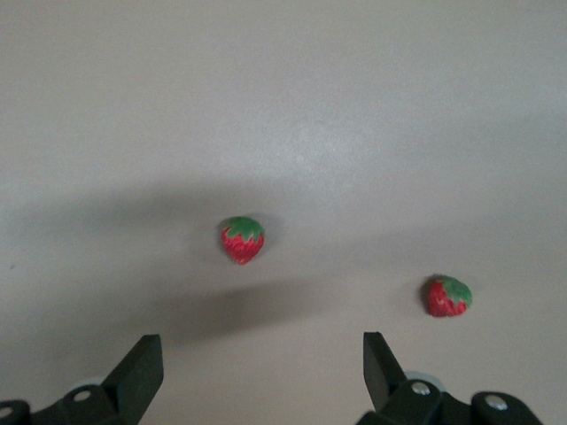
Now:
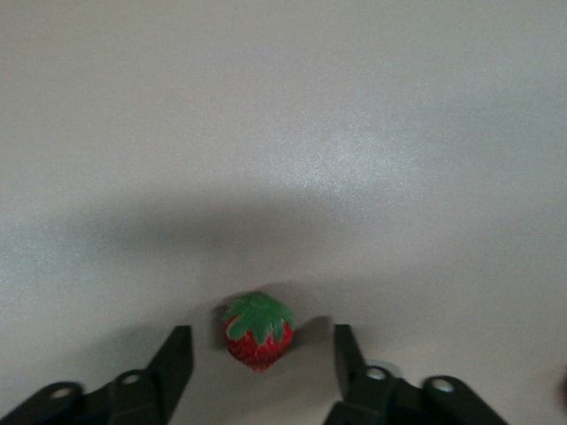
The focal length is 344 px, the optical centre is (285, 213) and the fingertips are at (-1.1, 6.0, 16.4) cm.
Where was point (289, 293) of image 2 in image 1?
[263, 219]
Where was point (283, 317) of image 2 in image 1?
[260, 230]
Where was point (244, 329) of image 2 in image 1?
[237, 233]
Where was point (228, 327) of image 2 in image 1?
[226, 231]
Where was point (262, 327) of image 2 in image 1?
[247, 232]
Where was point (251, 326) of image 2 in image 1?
[240, 231]
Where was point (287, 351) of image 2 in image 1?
[260, 253]
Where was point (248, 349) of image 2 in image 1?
[238, 243]
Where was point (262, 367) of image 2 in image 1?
[244, 261]
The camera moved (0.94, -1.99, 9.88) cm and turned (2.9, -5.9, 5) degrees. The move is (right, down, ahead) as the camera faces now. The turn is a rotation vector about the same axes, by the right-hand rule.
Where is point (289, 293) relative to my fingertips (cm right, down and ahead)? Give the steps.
Match in image 1: (263, 219)
Lens distortion: small
Without the rotation = (263, 219) rotated by (-2.9, 5.9, -5) degrees = (300, 237)
Parallax in y = 237 - 293 = -56 px
Pixels from centre = 237 - 213 = 24 px
Depth = (focal length · move down - pixels from centre · move ahead) / parallax = (344 · (-1.99) - 24 · 9.88) / (-56) = (-684.56 - 237.12) / (-56) = -921.68 / (-56) = 16.5 cm
Right of the camera = (x - centre x) · depth / focal length = (289 - 285) · 16.5 / 344 = 0.2 cm
Down from the camera = (y - centre y) · depth / focal length = (293 - 213) · 16.5 / 344 = 3.8 cm
From the fingertips = (right, down, depth) - fingertips = (0.2, 3.8, 16.5) - (-1.1, 6.0, 16.4) = (1.3, -2.2, 0.1) cm
Would the fingertips close on that exact spot? no
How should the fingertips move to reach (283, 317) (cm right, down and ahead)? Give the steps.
Match in image 1: (260, 230)
Lens distortion: small
Without the rotation = (260, 230) rotated by (-2.9, 5.9, -5) degrees = (298, 248)
Parallax in y = 248 - 317 = -69 px
Pixels from centre = 248 - 213 = 35 px
Depth = (focal length · move down - pixels from centre · move ahead) / parallax = (344 · (-1.99) - 35 · 9.88) / (-69) = (-684.56 - 345.8) / (-69) = -1030.36 / (-69) = 14.9 cm
Right of the camera = (x - centre x) · depth / focal length = (283 - 285) · 14.9 / 344 = -0.1 cm
Down from the camera = (y - centre y) · depth / focal length = (317 - 213) · 14.9 / 344 = 4.5 cm
From the fingertips = (right, down, depth) - fingertips = (-0.1, 4.5, 14.9) - (-1.1, 6.0, 16.4) = (1.0, -1.5, -1.5) cm
Would the fingertips close on that exact spot? maybe
